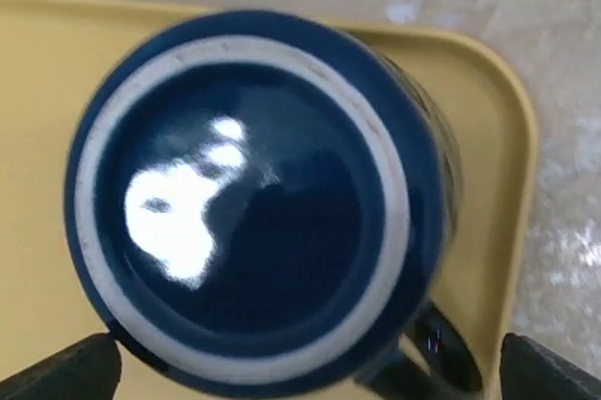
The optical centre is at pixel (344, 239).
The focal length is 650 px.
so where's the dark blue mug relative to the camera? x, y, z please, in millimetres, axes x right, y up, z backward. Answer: (-16, 13, -130)
